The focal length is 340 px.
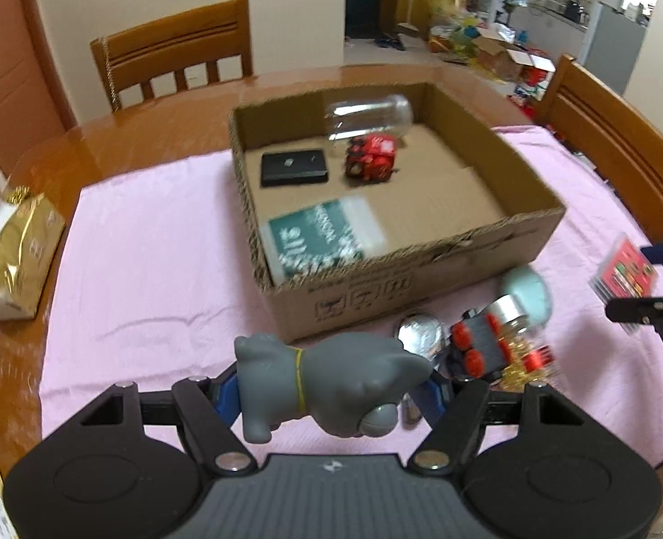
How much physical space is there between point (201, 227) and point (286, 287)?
17.0 centimetres

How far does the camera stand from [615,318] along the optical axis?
16.8 cm

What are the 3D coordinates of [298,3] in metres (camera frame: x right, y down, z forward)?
(-0.187, -1.531, 1.488)

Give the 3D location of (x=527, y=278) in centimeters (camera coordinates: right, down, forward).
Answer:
(17.1, 0.6, 25.9)

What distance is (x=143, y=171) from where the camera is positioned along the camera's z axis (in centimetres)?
36.6

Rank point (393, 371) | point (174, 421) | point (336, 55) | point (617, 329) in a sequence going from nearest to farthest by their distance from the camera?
point (174, 421) < point (393, 371) < point (617, 329) < point (336, 55)

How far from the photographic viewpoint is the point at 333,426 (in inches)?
4.38

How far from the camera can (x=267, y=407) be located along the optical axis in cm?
11.1

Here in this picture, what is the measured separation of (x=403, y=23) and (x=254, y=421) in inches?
156.04

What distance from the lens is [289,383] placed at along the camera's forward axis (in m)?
0.114

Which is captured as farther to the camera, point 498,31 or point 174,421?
point 498,31

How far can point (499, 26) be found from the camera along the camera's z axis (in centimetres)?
250.5

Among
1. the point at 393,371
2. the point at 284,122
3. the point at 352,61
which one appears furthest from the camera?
the point at 352,61

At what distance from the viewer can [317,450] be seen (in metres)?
0.200

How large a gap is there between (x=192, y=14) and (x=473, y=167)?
710 mm

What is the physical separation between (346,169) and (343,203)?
94 millimetres

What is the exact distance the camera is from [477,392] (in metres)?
0.087

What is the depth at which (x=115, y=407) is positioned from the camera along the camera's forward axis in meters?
0.077

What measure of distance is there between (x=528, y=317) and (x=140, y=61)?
86.5 cm

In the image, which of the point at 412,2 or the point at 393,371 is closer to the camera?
the point at 393,371

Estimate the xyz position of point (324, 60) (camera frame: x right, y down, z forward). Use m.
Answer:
(-0.044, -1.331, 1.860)

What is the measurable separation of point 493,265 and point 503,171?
0.111m

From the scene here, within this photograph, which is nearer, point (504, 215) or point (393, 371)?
point (393, 371)
